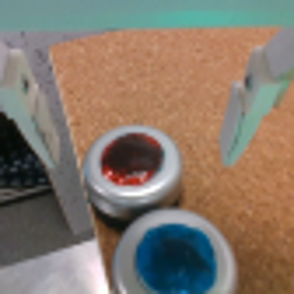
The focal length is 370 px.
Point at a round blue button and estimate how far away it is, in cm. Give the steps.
Pixel: (176, 257)
Edges: (138, 259), (215, 259)
Apparent span = 215 - 138 = 77 px
Real span ≈ 4.0 cm
Depth = focal length · real span / apparent span = 370 · 4.0 / 77 = 19.2 cm
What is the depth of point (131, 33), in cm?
40.2
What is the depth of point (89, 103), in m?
0.33
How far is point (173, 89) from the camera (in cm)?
33.9
